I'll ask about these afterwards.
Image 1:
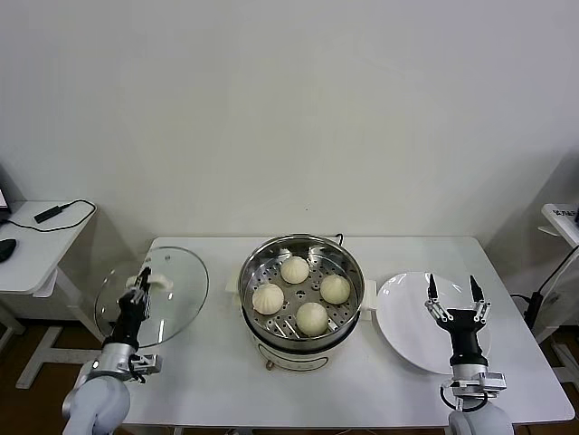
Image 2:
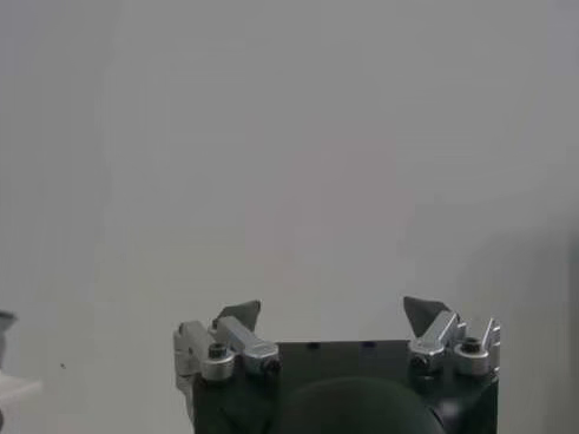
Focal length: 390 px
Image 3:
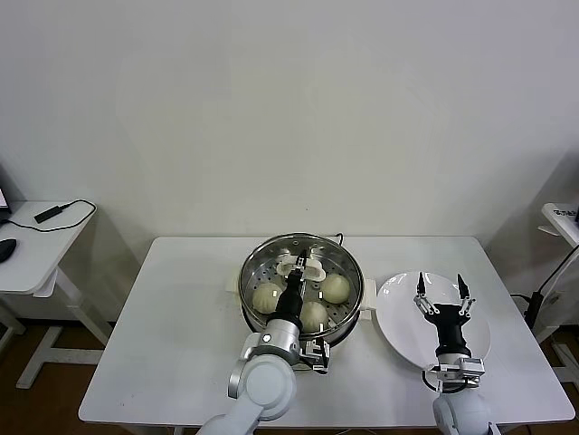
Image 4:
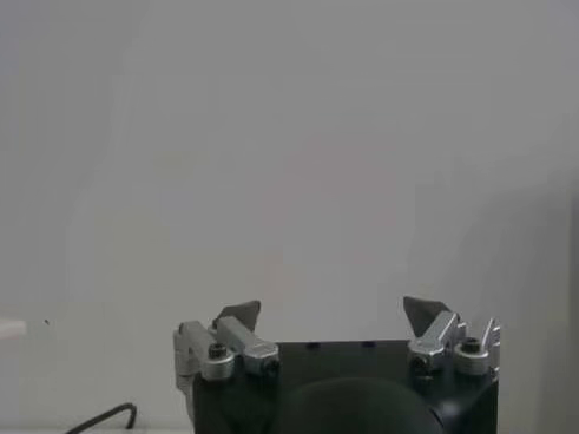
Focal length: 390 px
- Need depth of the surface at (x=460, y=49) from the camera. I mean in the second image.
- About 68.2 centimetres
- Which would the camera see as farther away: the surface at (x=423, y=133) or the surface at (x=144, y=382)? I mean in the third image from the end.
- The surface at (x=423, y=133)
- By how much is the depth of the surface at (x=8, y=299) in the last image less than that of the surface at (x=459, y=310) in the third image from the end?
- 8.0 centimetres
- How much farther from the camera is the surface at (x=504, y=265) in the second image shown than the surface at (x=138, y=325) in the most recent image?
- 9.0 centimetres
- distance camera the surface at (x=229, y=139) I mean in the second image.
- About 61.1 centimetres
